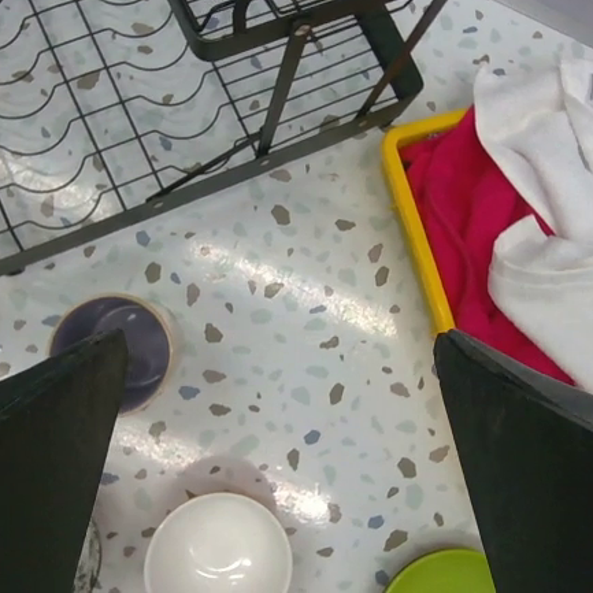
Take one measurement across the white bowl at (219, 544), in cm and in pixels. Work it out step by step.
Physical size ≈ 11.0 cm
Opposite edges: (151, 543), (288, 543)
Apparent size = 288 - 151 = 137 px
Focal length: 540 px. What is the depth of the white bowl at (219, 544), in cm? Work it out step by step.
Distance from the camera = focal length · physical size / apparent size = 540 · 11.0 / 137 = 43.4 cm
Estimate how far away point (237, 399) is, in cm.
49.4
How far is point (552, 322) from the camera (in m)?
0.438
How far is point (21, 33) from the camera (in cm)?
49.4
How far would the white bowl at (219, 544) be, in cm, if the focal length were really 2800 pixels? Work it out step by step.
Distance from the camera = focal length · physical size / apparent size = 2800 · 11.0 / 137 = 224.8 cm
